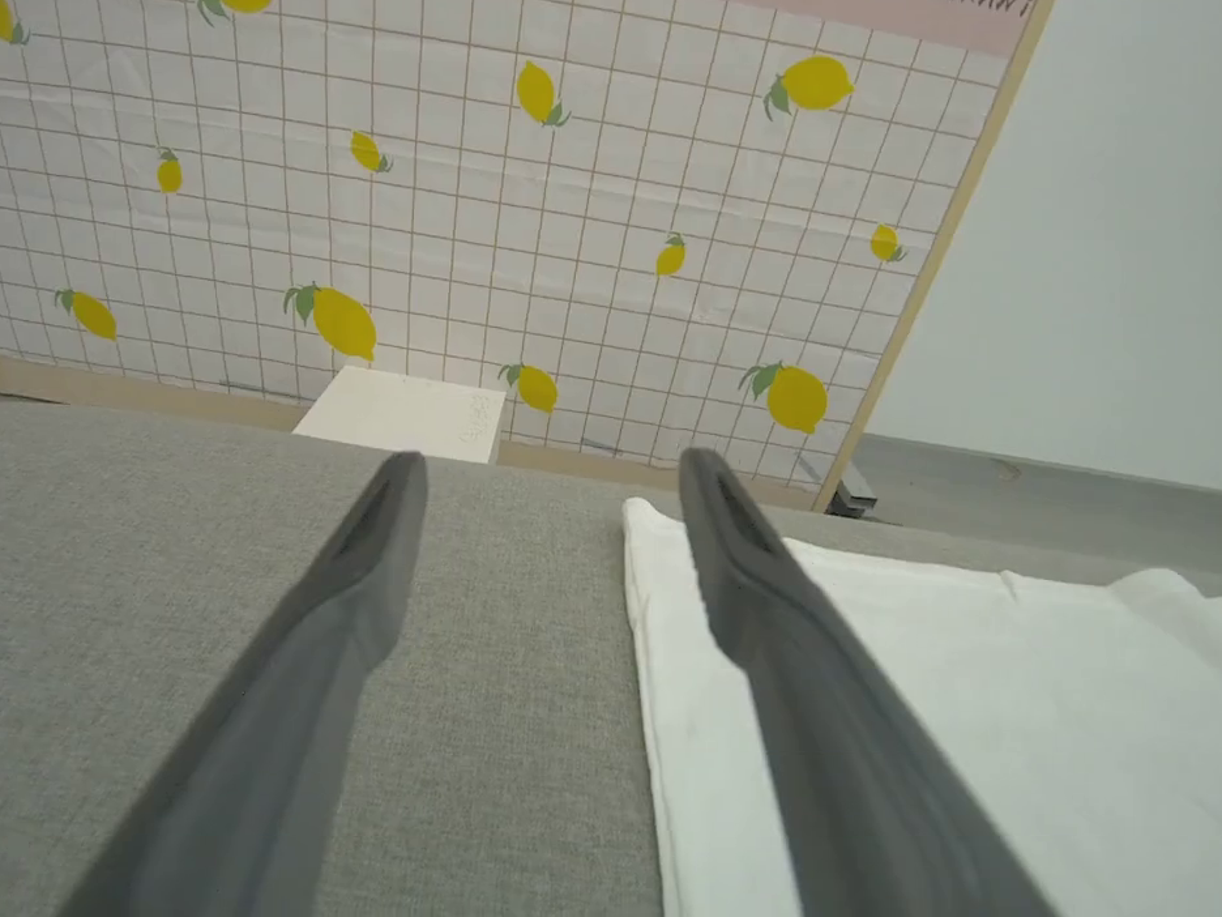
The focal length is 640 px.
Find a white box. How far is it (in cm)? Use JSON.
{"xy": [406, 417], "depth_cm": 78.7}
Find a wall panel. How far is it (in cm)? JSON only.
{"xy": [479, 174], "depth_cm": 72.8}
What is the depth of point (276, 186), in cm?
75.3
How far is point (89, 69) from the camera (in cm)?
69.7
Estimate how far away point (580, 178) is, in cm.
72.2
